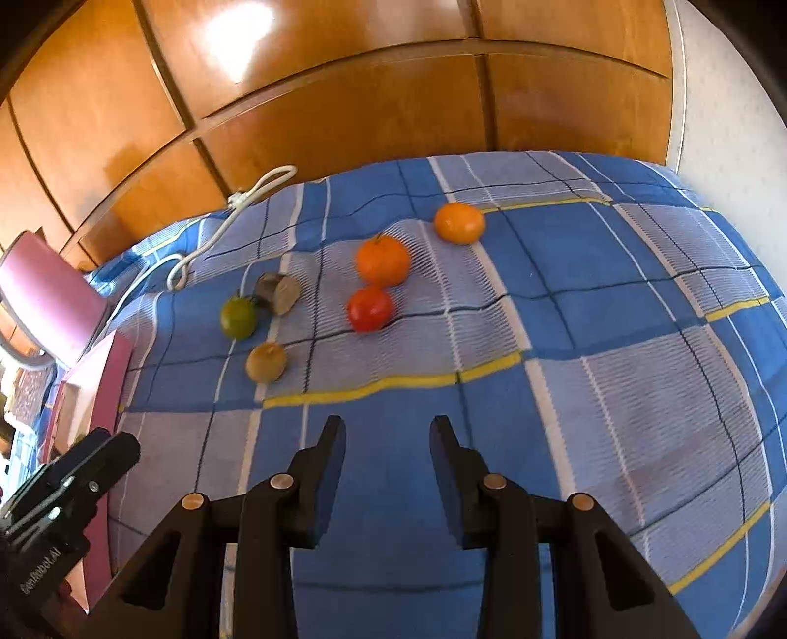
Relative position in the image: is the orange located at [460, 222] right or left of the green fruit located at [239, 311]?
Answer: right
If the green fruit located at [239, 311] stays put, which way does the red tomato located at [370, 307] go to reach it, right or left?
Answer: left
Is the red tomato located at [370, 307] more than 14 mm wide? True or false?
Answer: true
